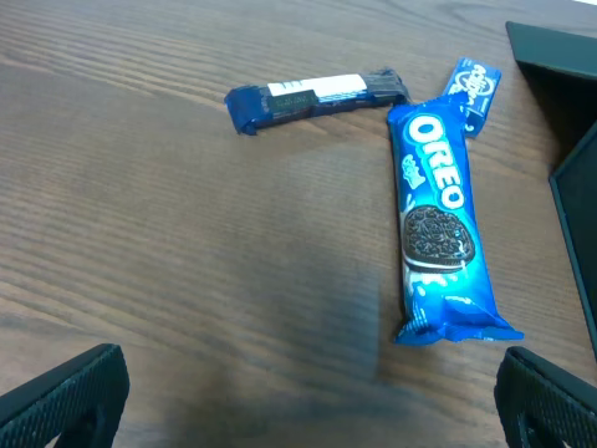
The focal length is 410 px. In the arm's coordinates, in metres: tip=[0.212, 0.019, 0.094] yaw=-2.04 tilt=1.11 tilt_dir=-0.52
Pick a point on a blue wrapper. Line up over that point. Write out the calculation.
Blue wrapper: pixel (448, 294)
Going straight down, the gripper lands at: (279, 442)
Error right in the picture ≈ 0.074 m
Error up in the picture ≈ 0.059 m
Picture right, in the arm's axes = (cos(yaw), sin(yaw)) = (cos(-2.04), sin(-2.04)) = (-0.452, -0.892)
Picture up, in the arm's axes = (-sin(yaw), cos(yaw)) = (0.892, -0.452)
Move = error right × picture right + error up × picture up = 0.074 × (-0.452, -0.892) + 0.059 × (0.892, -0.452) = (0.019, -0.093) m
Goal = tip + move = (0.212, 0.019) + (0.019, -0.093) = (0.231, -0.074) m
Distance to move = √(0.019² + (-0.093)²) = 0.095 m
Lined up already (within 0.02 m)? 0.095 ≥ 0.02, so no
